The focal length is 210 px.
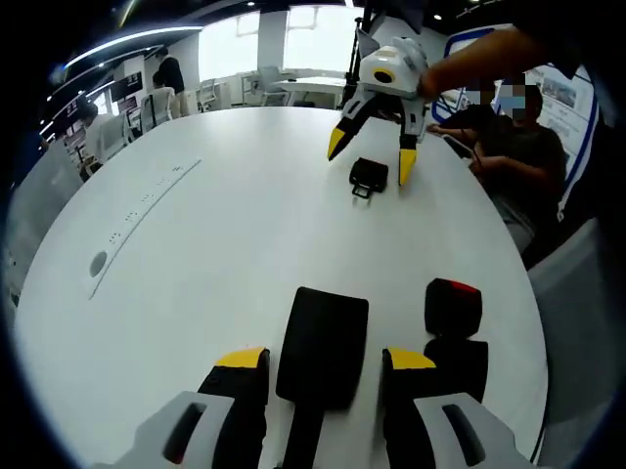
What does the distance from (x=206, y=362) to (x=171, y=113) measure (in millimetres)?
3476

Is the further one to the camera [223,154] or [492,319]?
[223,154]

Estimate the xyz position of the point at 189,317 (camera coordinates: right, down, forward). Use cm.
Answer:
(-11.0, 5.6, 13.9)

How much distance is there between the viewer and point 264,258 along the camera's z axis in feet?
0.601

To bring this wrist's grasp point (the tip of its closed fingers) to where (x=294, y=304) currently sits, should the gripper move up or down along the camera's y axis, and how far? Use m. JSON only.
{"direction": "up", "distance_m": 0.024}

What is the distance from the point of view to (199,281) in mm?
160

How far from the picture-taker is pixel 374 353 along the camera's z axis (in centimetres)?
13.8

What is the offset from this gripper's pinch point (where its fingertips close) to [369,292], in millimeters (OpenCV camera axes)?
(36, -22, 55)

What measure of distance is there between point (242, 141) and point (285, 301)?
35.5cm

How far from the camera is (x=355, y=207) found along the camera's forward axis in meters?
0.239

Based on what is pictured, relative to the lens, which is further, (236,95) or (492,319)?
(236,95)

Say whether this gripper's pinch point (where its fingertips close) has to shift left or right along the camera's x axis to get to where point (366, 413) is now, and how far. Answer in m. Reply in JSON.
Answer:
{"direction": "right", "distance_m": 0.026}

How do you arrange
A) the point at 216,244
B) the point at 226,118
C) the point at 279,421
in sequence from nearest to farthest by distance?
the point at 279,421
the point at 216,244
the point at 226,118

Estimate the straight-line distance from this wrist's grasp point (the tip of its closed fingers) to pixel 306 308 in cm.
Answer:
2.8

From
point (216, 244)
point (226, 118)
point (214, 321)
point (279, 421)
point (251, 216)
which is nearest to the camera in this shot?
point (279, 421)

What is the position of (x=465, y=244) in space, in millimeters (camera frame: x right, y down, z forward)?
(181, -7, 220)

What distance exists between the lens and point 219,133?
0.399 m

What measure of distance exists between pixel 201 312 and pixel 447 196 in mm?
361

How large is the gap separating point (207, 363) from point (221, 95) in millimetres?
4938

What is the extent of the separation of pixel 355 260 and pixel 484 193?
0.360 metres

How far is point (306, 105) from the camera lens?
1931 millimetres

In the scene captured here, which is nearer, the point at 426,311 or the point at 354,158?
the point at 426,311

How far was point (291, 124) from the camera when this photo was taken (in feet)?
1.424

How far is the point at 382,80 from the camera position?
0.189 metres

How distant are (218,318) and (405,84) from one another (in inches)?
12.53

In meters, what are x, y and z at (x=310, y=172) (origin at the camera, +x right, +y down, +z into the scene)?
(-0.018, -0.111, 0.283)

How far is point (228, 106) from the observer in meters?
3.425
